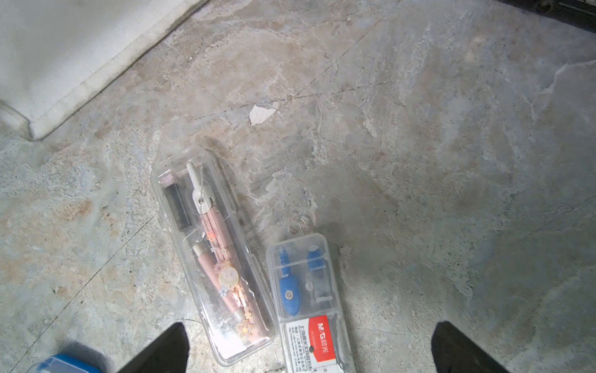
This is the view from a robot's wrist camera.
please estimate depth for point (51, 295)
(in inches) Roughly 7.8 inches.
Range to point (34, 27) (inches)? It's roughly 7.2 inches from the lens.
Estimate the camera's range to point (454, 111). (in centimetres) I'd say 17.8 centimetres.
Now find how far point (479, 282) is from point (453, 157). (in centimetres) 8.1 centimetres
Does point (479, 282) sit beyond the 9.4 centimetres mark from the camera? Yes
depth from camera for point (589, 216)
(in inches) I'd estimate 6.1 inches.
